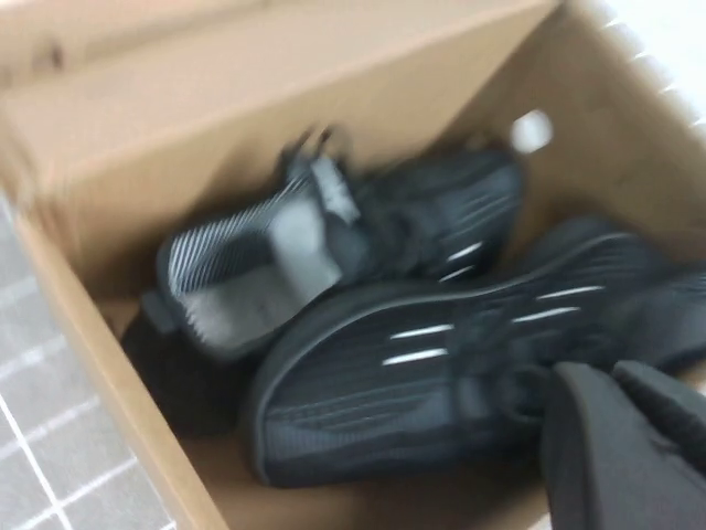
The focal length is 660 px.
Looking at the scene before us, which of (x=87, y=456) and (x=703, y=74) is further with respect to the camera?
(x=703, y=74)

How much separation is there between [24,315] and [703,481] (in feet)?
1.243

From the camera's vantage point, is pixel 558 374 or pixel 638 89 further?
pixel 638 89

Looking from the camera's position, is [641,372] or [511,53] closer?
[641,372]

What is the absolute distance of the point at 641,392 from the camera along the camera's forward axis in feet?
0.329

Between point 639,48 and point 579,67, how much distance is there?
0.204 meters

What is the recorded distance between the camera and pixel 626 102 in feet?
1.247

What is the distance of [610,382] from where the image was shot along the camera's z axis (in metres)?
0.105

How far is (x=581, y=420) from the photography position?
93 millimetres

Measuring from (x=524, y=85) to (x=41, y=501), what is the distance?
0.375m

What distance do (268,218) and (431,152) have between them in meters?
0.169

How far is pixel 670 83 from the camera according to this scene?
1.777ft

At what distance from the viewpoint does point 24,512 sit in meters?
0.343

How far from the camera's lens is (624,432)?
89 mm

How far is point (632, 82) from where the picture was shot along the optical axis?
374 millimetres

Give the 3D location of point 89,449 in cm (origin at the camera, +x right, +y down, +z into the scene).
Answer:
(-13.9, 9.5, 36.2)

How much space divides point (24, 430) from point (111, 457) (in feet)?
0.158

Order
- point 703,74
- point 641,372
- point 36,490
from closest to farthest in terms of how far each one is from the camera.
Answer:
point 641,372, point 36,490, point 703,74

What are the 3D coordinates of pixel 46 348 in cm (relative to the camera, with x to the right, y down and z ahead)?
(-17.0, 4.2, 37.9)

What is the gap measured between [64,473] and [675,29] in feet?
1.912

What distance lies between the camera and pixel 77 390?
0.373m

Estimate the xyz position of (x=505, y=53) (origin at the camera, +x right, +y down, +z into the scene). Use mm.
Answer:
(96, -135, 411)

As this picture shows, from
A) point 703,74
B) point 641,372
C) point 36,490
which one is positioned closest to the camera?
point 641,372
